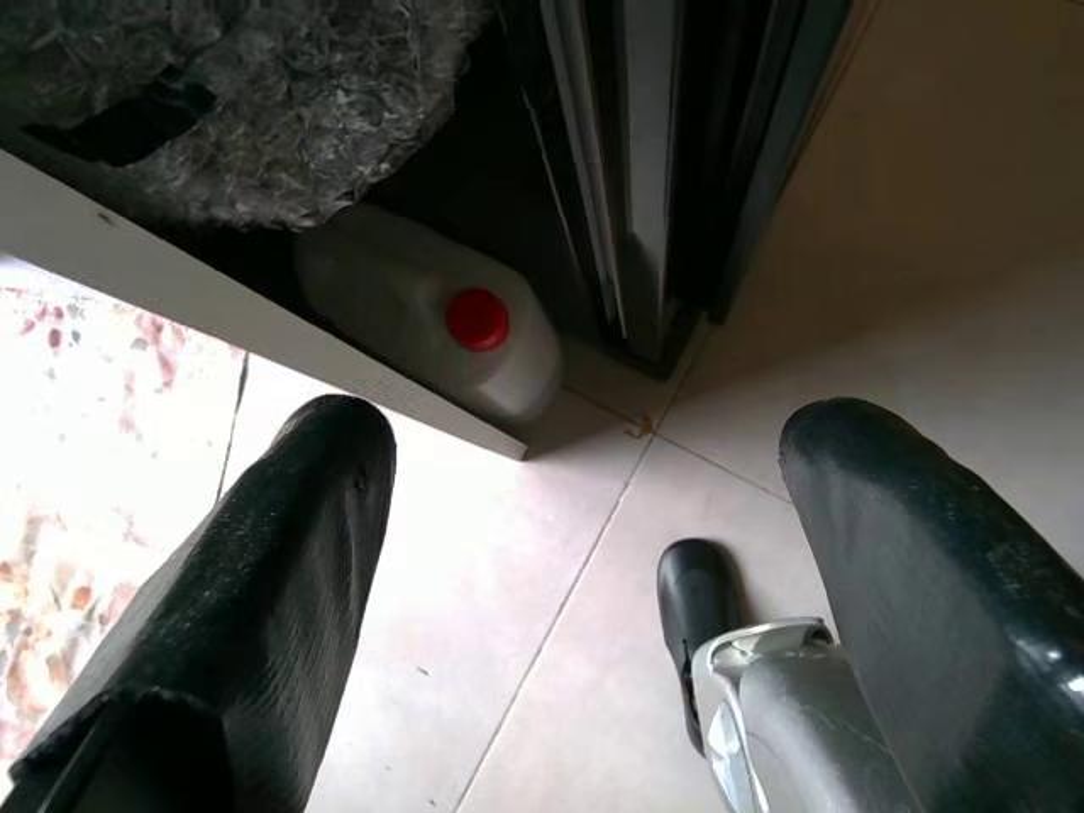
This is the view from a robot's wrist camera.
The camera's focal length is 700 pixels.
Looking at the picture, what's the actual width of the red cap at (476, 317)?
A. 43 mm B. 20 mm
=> A
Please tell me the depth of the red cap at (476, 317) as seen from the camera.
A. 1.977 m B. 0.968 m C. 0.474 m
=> C
